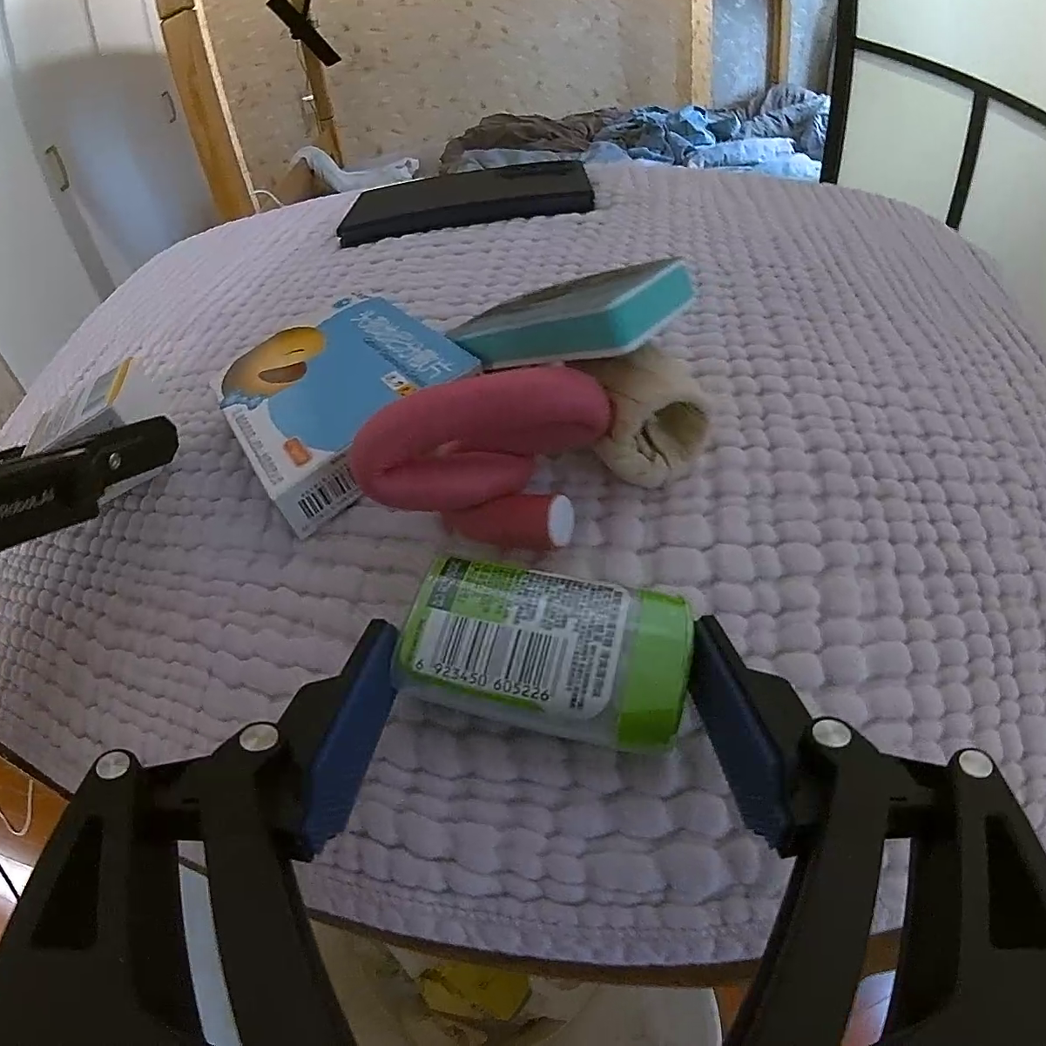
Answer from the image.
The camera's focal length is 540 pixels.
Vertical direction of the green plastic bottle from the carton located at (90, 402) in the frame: down
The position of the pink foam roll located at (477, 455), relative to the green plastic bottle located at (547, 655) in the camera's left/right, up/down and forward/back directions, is 1.7 centimetres to the left, 4.1 centimetres up and 2.9 centimetres forward.
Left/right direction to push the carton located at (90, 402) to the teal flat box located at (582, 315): right.
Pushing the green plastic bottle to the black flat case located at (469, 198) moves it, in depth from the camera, farther
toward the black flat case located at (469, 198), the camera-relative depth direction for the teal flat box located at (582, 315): farther
